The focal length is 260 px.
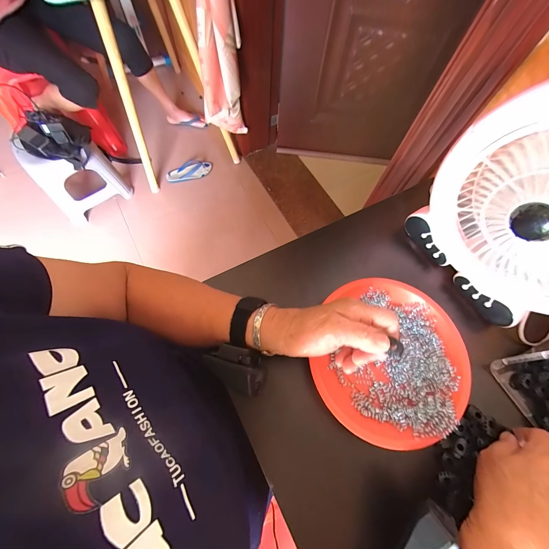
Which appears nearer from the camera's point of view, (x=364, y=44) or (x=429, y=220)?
(x=429, y=220)

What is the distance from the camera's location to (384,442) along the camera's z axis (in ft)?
0.934

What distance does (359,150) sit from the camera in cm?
150.0

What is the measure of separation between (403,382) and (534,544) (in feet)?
0.488

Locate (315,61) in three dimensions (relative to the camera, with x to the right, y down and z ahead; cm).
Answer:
(17.6, -90.5, 108.8)

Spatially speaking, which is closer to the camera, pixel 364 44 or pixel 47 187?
pixel 364 44

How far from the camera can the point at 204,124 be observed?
147.8 cm

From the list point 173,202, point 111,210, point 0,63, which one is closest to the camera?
point 0,63

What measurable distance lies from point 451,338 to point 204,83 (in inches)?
48.80

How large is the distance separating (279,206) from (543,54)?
3.768 feet

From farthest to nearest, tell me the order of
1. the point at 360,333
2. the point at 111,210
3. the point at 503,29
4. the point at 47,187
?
the point at 111,210
the point at 47,187
the point at 503,29
the point at 360,333

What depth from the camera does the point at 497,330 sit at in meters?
0.372

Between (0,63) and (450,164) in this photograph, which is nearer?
(450,164)

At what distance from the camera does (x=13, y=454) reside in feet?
0.434

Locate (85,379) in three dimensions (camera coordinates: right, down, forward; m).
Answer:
(-0.133, 0.074, 0.180)

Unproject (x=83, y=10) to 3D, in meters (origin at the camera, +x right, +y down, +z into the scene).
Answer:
(-0.597, -0.828, 0.801)

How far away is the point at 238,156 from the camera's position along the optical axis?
145.5 centimetres

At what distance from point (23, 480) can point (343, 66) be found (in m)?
1.374

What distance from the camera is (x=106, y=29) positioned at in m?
0.835

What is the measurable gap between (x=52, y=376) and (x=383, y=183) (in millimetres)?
652

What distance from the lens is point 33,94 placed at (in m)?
1.010

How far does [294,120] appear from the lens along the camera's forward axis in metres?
1.392

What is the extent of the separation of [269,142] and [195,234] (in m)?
0.687
